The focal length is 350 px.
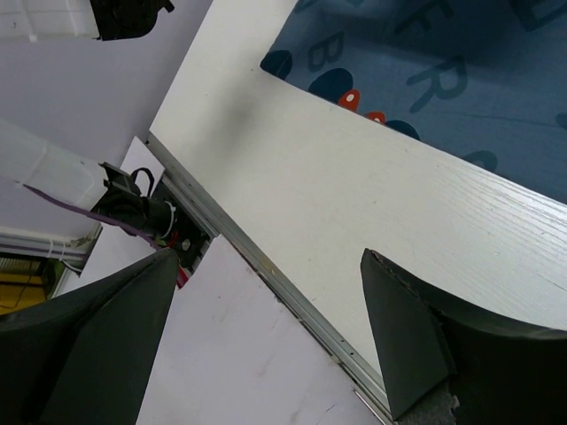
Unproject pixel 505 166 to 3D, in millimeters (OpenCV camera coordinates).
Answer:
(191, -45, 296)

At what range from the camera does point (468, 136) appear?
321mm

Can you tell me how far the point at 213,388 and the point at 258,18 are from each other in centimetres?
58.9

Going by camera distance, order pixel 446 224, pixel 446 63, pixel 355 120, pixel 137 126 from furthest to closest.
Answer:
pixel 137 126
pixel 355 120
pixel 446 63
pixel 446 224

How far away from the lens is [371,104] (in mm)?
399

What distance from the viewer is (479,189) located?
30.6 cm

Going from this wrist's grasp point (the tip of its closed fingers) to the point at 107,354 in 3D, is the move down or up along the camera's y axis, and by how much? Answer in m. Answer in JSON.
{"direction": "down", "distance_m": 0.020}

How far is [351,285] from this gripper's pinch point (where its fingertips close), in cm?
24.0

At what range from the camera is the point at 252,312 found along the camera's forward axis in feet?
1.47

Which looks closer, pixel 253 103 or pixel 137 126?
pixel 253 103

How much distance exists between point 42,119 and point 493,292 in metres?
0.82

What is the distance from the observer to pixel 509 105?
0.994ft

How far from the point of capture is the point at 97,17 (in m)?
0.36

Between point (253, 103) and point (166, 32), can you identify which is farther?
point (166, 32)

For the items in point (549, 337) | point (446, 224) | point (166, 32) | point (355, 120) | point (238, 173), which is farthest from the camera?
point (166, 32)

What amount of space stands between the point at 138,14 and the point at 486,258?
0.42 m

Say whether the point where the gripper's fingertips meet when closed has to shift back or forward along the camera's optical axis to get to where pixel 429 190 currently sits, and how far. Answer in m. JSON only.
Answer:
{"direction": "forward", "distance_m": 0.187}

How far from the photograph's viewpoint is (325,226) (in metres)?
0.41

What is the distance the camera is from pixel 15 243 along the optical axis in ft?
2.44

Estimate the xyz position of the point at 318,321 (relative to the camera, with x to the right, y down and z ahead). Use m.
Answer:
(0.039, 0.116, 0.386)

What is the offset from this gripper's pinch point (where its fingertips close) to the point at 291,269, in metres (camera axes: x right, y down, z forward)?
(0.016, 0.047, 0.277)

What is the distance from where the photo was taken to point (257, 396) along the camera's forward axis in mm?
414

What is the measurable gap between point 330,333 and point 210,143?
386 mm

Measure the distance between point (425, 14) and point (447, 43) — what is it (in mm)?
52

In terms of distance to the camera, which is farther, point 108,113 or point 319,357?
point 108,113

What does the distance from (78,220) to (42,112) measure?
25.8 cm

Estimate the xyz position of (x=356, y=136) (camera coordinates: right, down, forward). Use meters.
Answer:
(0.085, -0.095, 0.406)
